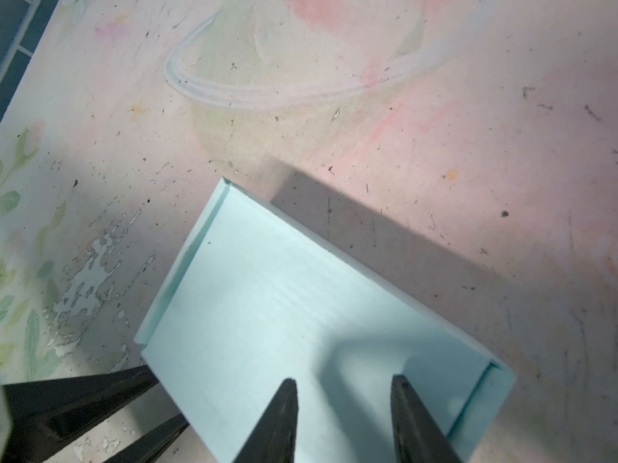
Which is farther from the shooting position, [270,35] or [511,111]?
[270,35]

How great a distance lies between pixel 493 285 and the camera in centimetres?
11.8

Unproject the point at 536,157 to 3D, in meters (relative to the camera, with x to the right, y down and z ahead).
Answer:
(0.115, -0.035, 0.120)

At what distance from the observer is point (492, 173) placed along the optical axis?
12.8 cm

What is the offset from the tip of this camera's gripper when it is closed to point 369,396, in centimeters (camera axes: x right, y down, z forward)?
(1.3, 0.6, 0.5)

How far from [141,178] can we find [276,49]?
16.1 cm

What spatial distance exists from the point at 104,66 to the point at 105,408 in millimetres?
334

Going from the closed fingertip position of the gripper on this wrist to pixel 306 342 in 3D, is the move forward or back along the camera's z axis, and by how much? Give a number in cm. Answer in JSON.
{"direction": "forward", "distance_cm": 2.1}

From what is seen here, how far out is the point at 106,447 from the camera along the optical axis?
21.1 centimetres

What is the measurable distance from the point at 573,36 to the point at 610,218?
0.092m

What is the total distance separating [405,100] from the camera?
0.518 feet

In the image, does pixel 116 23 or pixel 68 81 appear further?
pixel 68 81

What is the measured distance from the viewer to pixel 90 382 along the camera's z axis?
0.512ft

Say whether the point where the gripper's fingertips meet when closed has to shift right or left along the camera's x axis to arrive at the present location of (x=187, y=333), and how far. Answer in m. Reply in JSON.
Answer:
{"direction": "left", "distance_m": 0.074}

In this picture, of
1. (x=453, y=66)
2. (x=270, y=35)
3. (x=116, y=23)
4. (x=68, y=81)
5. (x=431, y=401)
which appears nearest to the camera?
(x=431, y=401)

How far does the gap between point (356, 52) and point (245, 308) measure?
0.171 metres

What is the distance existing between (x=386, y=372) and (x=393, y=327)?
0.052 feet

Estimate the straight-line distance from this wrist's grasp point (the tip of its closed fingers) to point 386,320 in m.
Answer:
0.030

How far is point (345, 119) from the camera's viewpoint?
17.5cm

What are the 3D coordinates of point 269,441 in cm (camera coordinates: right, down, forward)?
(-0.9, 4.9, 6.5)

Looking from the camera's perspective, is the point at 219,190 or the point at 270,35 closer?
the point at 219,190

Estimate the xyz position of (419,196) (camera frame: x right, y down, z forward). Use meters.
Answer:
(0.063, -0.018, 0.143)

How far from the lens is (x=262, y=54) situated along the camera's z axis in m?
0.223

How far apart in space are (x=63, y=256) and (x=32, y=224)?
0.258 feet

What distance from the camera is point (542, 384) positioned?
10.2 cm

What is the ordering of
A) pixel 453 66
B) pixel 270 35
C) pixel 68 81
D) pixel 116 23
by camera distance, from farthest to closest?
pixel 68 81 > pixel 116 23 > pixel 270 35 > pixel 453 66

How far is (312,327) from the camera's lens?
0.113 meters
